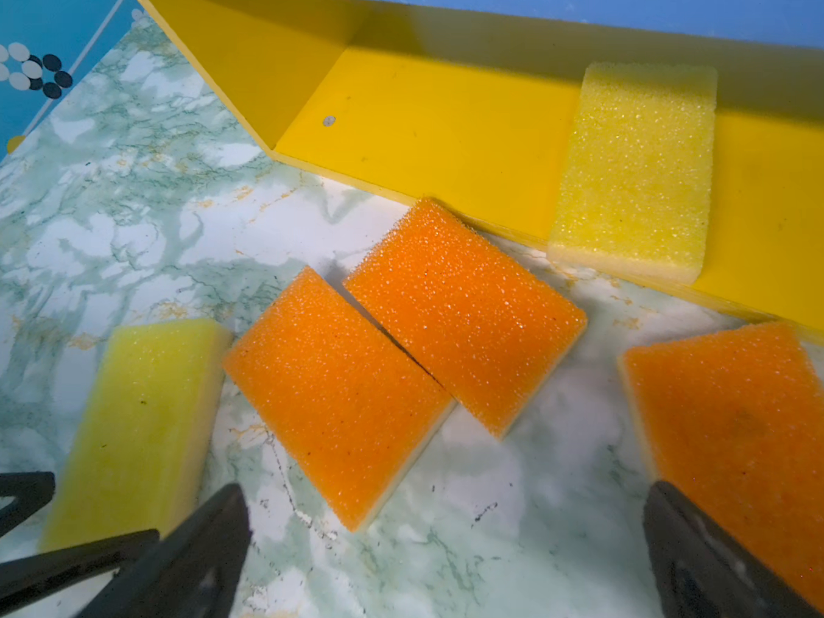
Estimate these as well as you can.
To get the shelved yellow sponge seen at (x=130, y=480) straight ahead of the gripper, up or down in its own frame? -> down
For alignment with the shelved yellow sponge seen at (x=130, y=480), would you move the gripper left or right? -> left
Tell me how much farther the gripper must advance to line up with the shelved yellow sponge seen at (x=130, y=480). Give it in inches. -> approx. 3.2 in
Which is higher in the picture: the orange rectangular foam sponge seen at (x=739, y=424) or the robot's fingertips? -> the orange rectangular foam sponge seen at (x=739, y=424)
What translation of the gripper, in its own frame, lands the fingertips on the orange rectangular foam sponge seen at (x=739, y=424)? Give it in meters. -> right 0.121 m, down 0.034 m, forward 0.059 m
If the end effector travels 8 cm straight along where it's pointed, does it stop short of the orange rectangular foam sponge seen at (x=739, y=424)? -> no
